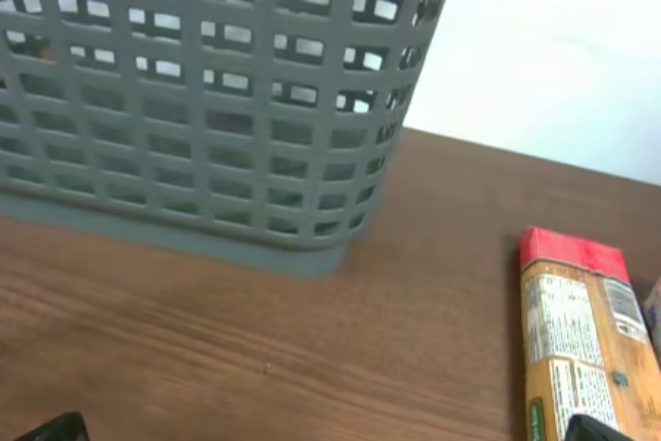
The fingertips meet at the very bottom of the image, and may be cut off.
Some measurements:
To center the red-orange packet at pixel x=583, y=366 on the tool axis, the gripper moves 15.3 cm to the right and 10.4 cm down.
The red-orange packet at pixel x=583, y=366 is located 24.6 cm from the end effector's fingertips.
